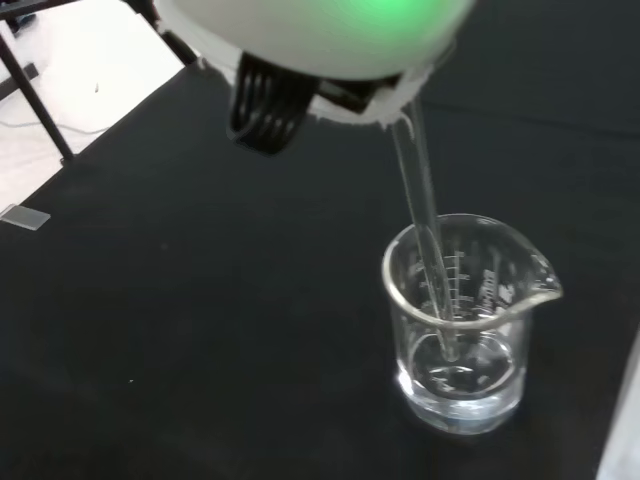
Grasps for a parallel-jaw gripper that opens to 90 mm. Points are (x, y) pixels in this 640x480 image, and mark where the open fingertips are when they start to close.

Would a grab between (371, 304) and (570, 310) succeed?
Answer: Yes

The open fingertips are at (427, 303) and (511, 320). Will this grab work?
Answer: No

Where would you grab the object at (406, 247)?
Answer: [[371, 303], [572, 312]]

